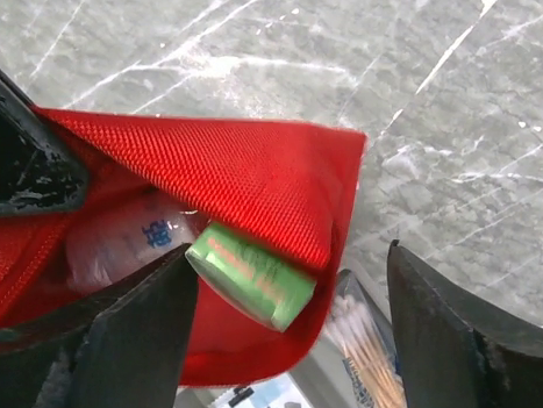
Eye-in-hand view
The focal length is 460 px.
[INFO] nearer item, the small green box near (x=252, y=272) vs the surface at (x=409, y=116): small green box near (x=252, y=272)
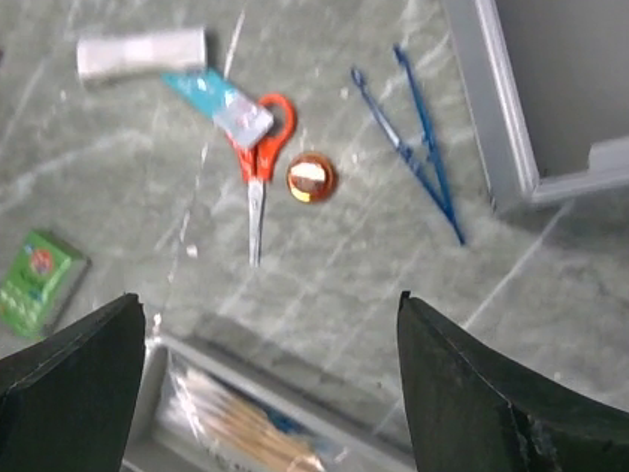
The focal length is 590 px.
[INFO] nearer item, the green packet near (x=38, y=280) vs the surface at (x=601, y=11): surface at (x=601, y=11)
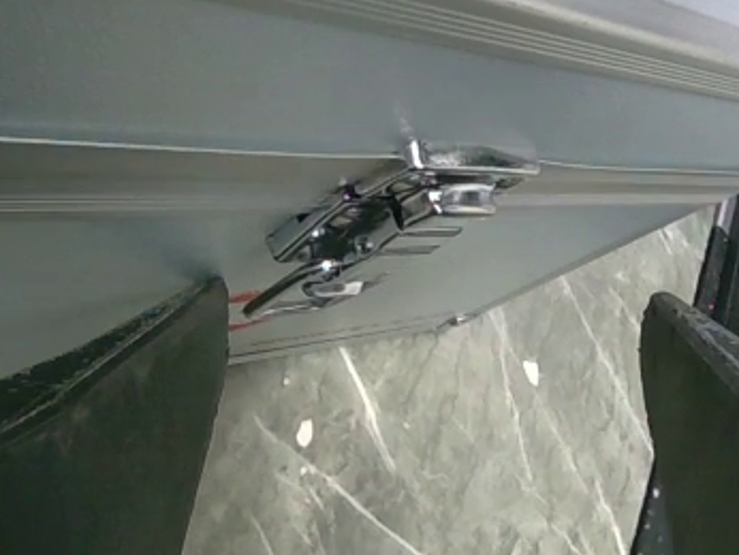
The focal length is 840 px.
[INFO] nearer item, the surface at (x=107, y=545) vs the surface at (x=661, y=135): surface at (x=107, y=545)
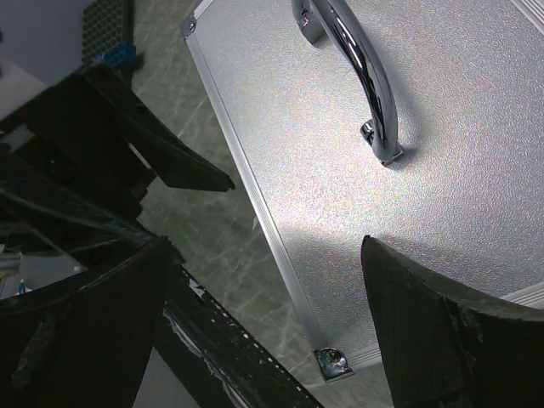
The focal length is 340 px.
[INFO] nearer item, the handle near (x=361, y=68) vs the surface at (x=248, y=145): handle near (x=361, y=68)
